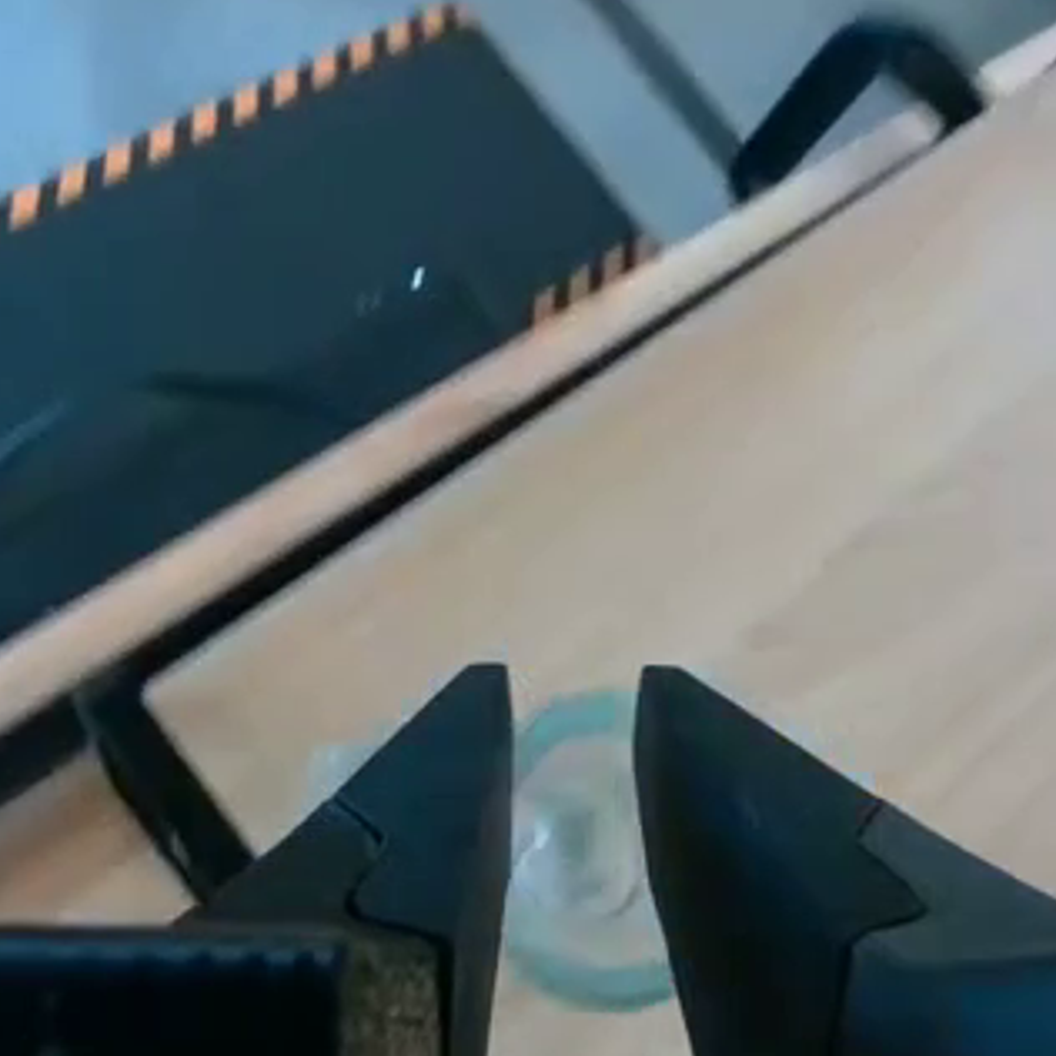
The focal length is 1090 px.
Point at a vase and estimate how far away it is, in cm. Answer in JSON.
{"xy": [583, 870], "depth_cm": 25.3}
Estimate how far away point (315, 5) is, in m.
1.555
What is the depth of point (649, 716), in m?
0.098
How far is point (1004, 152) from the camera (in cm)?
36.2
